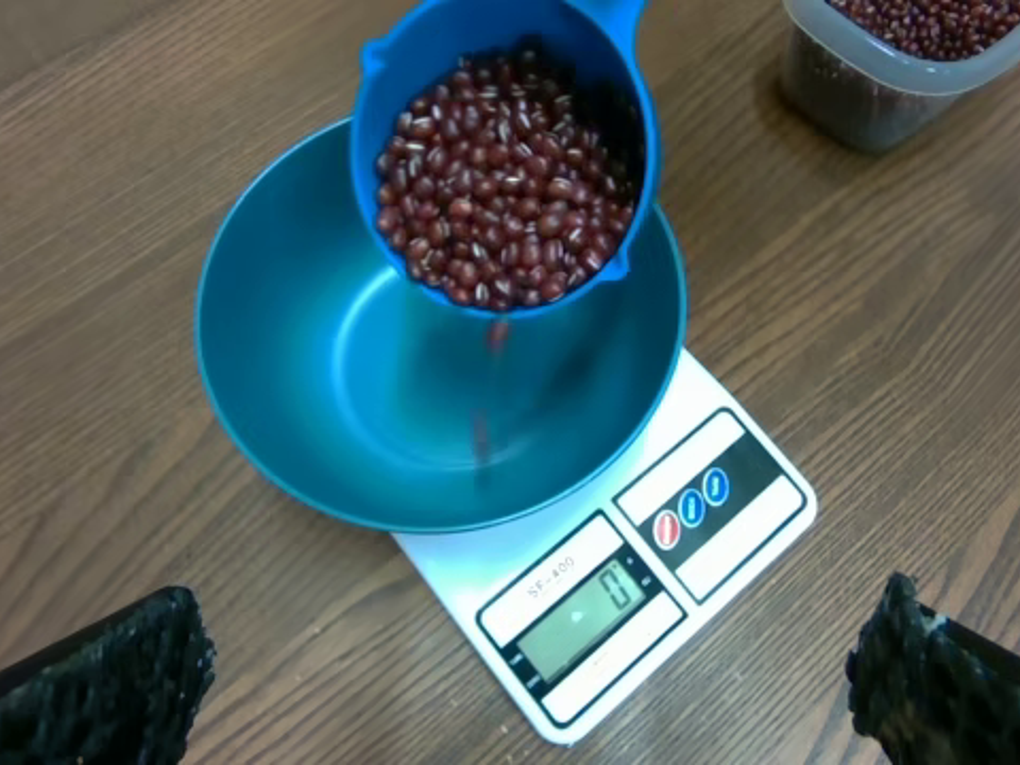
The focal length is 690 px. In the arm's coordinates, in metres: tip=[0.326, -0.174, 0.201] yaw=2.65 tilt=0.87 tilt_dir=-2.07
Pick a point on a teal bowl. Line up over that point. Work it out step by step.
Teal bowl: pixel (355, 379)
Where the gripper would land: (539, 667)
Offset right in the picture: about -0.079 m
Offset up in the picture: about 0.112 m
Picture right, in the arm's axes = (cos(yaw), sin(yaw)) = (cos(2.65), sin(2.65)) = (-0.882, 0.472)
Picture up, in the arm's axes = (-sin(yaw), cos(yaw)) = (-0.472, -0.882)
Move = offset right * picture right + offset up * picture up = -0.079 * (-0.882, 0.472) + 0.112 * (-0.472, -0.882) = (0.017, -0.136) m
Goal = tip + move = (0.326, -0.174) + (0.017, -0.136) = (0.343, -0.310) m
Distance to move = sqrt(0.017^2 + (-0.136)^2) = 0.137 m
Lined up to begin with (within 0.02 m)? 0.137 >= 0.02, so no
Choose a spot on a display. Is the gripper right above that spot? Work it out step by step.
Display: pixel (581, 619)
Where the gripper would land: (539, 667)
Offset right in the picture: about 0.017 m
Offset up in the picture: about 0.018 m
Picture right, in the arm's axes = (cos(yaw), sin(yaw)) = (cos(2.65), sin(2.65)) = (-0.882, 0.472)
Picture up, in the arm's axes = (-sin(yaw), cos(yaw)) = (-0.472, -0.882)
Move = offset right * picture right + offset up * picture up = 0.017 * (-0.882, 0.472) + 0.018 * (-0.472, -0.882) = (-0.023, -0.008) m
Goal = tip + move = (0.326, -0.174) + (-0.023, -0.008) = (0.303, -0.182) m
Distance to move = sqrt((-0.023)^2 + (-0.008)^2) = 0.024 m
Lined up (within 0.02 m)? 0.024 >= 0.02, so no
